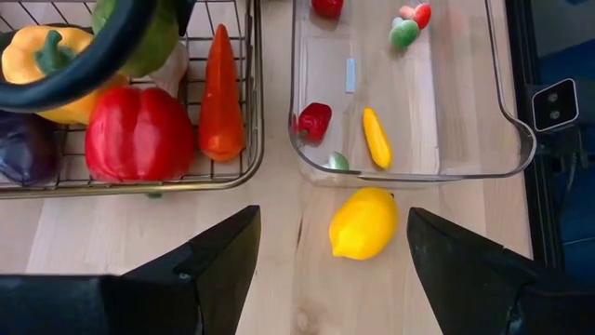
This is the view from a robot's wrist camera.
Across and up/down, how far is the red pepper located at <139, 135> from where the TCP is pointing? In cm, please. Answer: 13.2 centimetres to the left, then 0.3 centimetres up
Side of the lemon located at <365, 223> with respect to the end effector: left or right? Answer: right
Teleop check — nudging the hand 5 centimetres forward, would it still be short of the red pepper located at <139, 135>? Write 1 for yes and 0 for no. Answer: 1
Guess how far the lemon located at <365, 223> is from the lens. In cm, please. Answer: 24.9 centimetres
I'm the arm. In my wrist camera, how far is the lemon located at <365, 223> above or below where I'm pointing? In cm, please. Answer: 7.1 centimetres down
